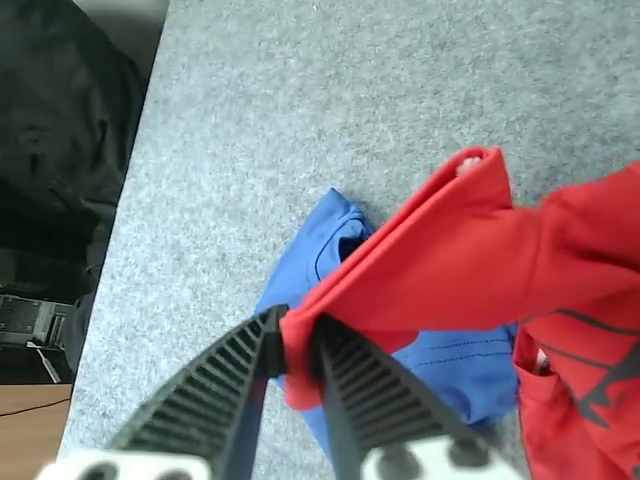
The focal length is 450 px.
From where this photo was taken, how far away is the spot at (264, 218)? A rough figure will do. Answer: Approximately 37 cm
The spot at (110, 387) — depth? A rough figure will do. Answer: Approximately 41 cm
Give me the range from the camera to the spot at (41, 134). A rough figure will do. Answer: Approximately 54 cm
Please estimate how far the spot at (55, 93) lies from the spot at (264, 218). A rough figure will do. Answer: Approximately 28 cm
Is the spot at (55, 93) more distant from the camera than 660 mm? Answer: No
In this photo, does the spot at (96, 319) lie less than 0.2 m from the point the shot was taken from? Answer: No
